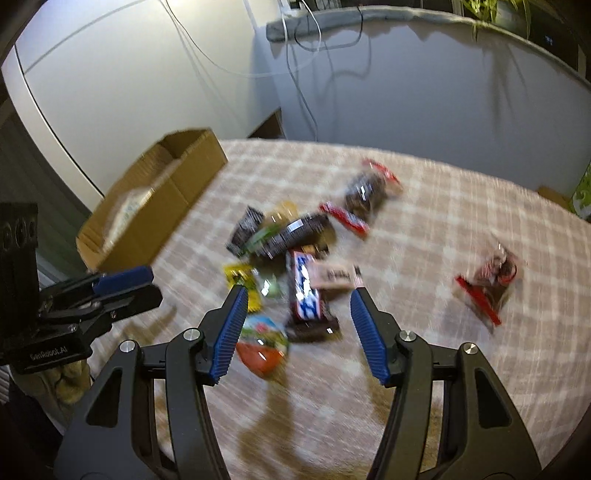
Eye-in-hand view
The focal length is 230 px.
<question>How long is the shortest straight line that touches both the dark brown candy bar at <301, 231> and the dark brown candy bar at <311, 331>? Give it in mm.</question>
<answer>54</answer>
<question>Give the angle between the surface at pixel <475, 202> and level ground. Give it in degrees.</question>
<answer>0</answer>
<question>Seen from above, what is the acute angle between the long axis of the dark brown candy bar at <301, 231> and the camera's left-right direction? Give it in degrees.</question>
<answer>34</answer>
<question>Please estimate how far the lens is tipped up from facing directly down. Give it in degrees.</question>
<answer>37</answer>
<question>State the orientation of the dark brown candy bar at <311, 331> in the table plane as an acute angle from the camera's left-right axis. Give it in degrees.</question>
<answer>1</answer>
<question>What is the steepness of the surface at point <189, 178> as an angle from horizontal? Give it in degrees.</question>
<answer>85</answer>
